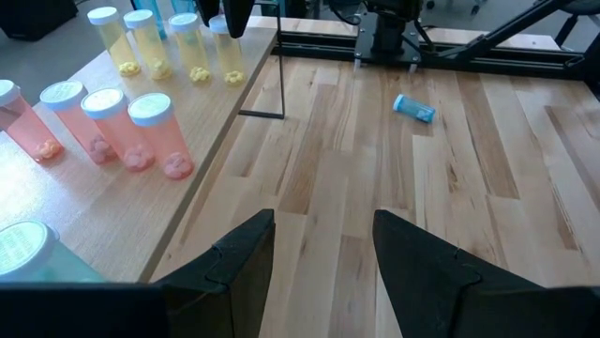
To pan the camera from the blue bottle at (407, 106) toward the yellow bottle at (141, 22), which way should it turn, right or left? Answer: left
Suppose the camera faces due south. Is the yellow bottle at (141, 22) on the west or east side of the blue bottle at (407, 106)? Answer: east
Suppose the image is a map with north at the bottom. Is the yellow bottle at (141, 22) north of the blue bottle at (407, 106)? Answer: no
